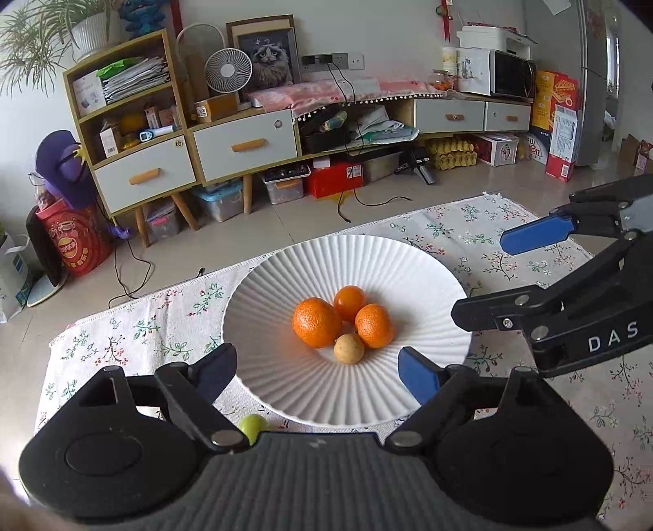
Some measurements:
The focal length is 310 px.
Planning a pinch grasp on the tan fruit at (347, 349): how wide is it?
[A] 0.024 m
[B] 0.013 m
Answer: [A]
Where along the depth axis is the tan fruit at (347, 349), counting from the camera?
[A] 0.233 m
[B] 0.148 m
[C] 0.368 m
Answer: [A]
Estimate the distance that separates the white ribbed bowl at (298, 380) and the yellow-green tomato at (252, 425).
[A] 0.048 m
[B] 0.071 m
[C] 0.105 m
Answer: [A]
